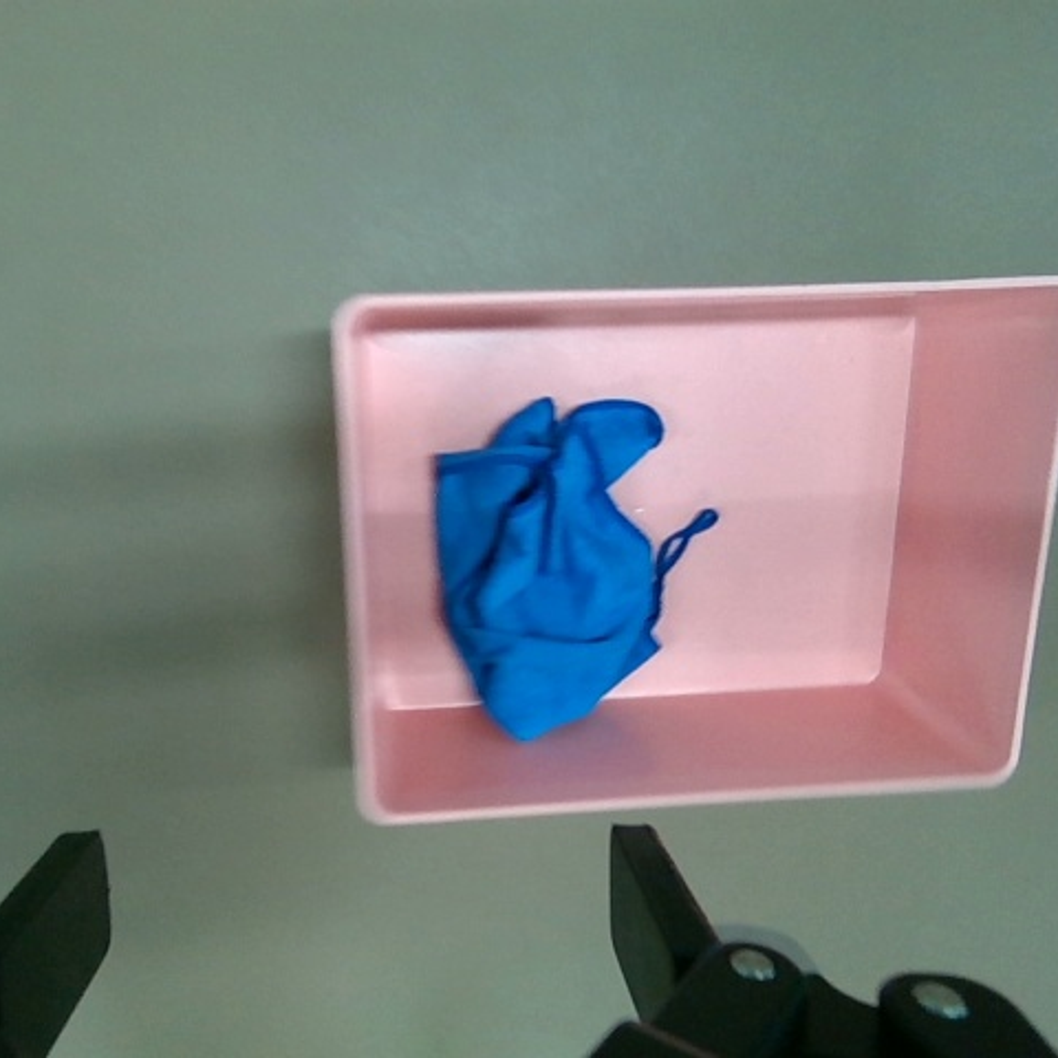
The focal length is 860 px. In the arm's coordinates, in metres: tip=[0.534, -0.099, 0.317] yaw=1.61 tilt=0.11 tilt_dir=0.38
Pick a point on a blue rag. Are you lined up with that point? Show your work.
Blue rag: pixel (554, 583)
Going straight down, the gripper lands at: (369, 522)
Error right in the image: about 0.095 m
Error up in the image: about -0.028 m
Image right, in the arm's axes = (cos(yaw), sin(yaw)) = (cos(1.61), sin(1.61)) = (-0.039, 0.999)
Image up, in the arm's axes = (-sin(yaw), cos(yaw)) = (-0.999, -0.039)
Move = error right * image right + error up * image up = 0.095 * (-0.039, 0.999) + (-0.028) * (-0.999, -0.039) = (0.024, 0.096) m
Target = tip + move = (0.534, -0.099) + (0.024, 0.096) = (0.558, -0.003) m
Distance to move = sqrt(0.024^2 + 0.096^2) = 0.099 m
Lined up (within 0.02 m)? 0.099 >= 0.02, so no
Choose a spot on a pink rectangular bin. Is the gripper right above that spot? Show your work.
Pink rectangular bin: pixel (873, 430)
Going straight down, the gripper lands at: (369, 522)
Error right in the image: about 0.276 m
Error up in the image: about 0.047 m
Image right, in the arm's axes = (cos(yaw), sin(yaw)) = (cos(1.61), sin(1.61)) = (-0.039, 0.999)
Image up, in the arm's axes = (-sin(yaw), cos(yaw)) = (-0.999, -0.039)
Move = error right * image right + error up * image up = 0.276 * (-0.039, 0.999) + 0.047 * (-0.999, -0.039) = (-0.058, 0.274) m
Target = tip + move = (0.534, -0.099) + (-0.058, 0.274) = (0.476, 0.175) m
Distance to move = sqrt((-0.058)^2 + 0.274^2) = 0.280 m
Lined up (within 0.02 m)? 0.280 >= 0.02, so no
